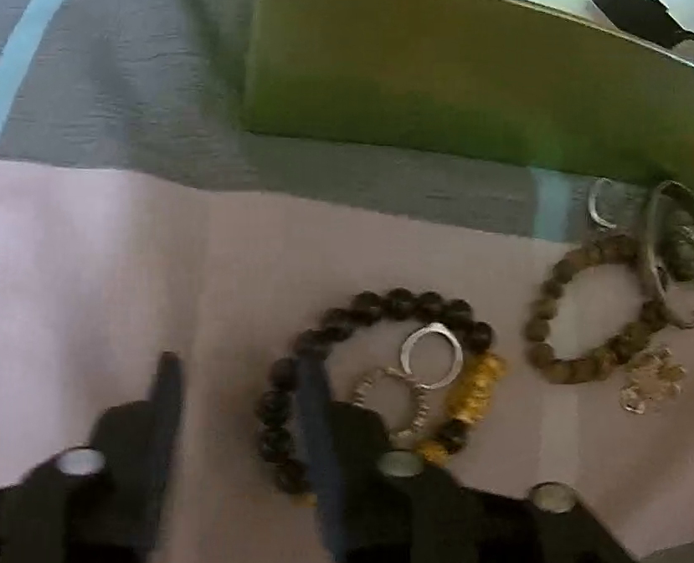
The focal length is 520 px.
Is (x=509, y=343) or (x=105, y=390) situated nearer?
(x=105, y=390)

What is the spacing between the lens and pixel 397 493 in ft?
0.251

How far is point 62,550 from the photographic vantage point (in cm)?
5.4

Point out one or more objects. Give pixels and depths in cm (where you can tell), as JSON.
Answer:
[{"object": "brown bead bracelet", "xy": [583, 320]}, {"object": "dark bead bracelet", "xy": [321, 340]}, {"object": "green box", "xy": [489, 71], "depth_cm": 13.3}, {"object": "black watch", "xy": [640, 8], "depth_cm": 21.1}, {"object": "silver bangle", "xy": [671, 238]}]

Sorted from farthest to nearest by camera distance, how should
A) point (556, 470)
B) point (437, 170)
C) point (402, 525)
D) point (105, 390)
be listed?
point (437, 170), point (556, 470), point (105, 390), point (402, 525)

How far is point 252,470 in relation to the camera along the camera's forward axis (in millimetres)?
131

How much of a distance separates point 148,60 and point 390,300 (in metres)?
0.118

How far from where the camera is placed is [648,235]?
0.188m

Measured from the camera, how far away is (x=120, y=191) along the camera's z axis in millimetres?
145

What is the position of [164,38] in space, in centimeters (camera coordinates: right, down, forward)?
(-6.4, -9.0, 16.5)

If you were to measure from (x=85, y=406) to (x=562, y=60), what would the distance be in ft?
0.534

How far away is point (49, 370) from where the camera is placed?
0.125 m

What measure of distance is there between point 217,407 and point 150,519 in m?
0.066

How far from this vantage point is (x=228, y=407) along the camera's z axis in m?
0.135

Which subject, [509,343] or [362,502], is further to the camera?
[509,343]

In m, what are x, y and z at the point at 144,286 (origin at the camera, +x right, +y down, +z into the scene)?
(-0.057, 0.002, 0.139)

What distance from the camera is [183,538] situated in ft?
0.396

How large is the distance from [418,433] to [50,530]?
0.353ft
